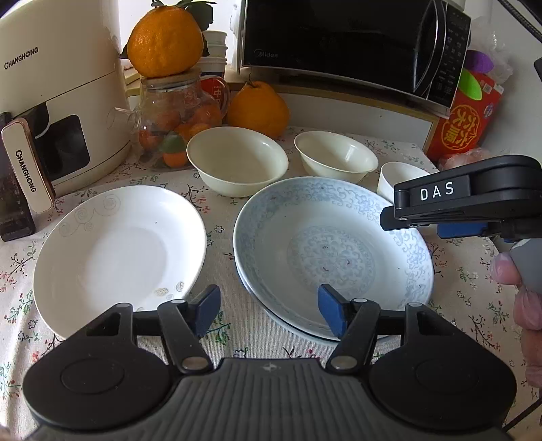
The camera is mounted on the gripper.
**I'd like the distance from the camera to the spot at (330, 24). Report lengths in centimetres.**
30.4

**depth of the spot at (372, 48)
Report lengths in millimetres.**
331

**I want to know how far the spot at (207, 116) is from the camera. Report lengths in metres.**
0.308

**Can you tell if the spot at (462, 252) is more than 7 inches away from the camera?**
yes

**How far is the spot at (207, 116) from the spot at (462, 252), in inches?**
15.0

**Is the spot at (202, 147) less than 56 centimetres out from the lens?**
yes

